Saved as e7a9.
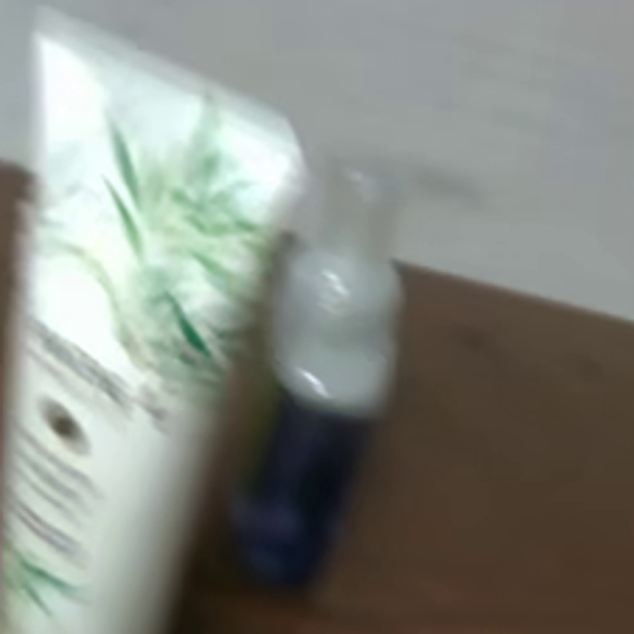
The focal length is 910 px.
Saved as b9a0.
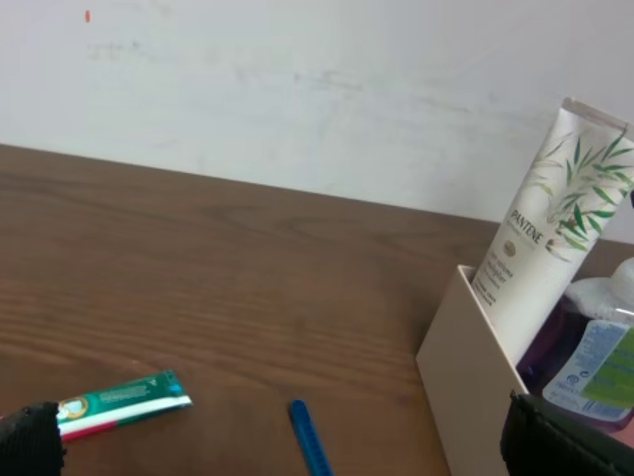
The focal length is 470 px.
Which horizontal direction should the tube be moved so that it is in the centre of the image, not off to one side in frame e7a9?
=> right
